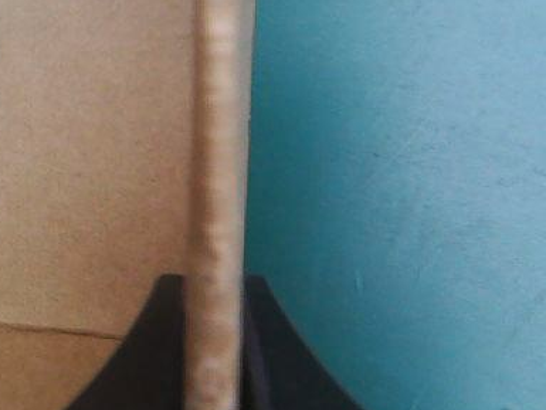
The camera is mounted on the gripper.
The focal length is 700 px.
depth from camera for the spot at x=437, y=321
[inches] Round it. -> Roughly 12 in from the viewpoint.
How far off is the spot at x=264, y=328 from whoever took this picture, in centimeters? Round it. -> About 10 cm.
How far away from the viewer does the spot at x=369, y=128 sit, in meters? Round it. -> Maybe 0.32 m.
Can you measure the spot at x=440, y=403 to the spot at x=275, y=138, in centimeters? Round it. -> roughly 13 cm
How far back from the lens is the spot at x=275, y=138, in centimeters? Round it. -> I'd estimate 32 cm.
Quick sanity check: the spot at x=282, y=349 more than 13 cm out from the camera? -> No
